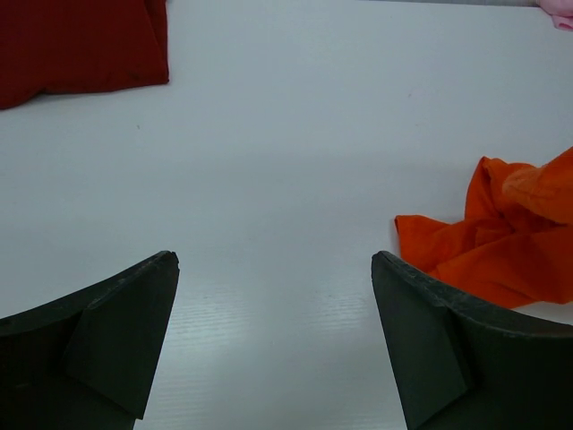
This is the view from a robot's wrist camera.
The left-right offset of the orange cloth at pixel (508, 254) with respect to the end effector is twenty-three centimetres right.
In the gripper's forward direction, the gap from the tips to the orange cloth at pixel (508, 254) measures eleven centimetres.
